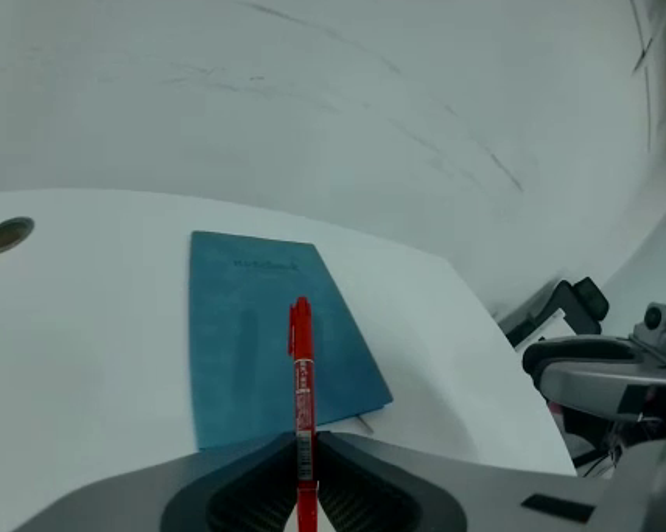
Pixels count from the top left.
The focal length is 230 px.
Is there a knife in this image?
No
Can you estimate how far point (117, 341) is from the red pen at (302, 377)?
Roughly 134 millimeters
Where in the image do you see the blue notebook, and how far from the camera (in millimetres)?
(243, 338), 159 millimeters
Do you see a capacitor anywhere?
No
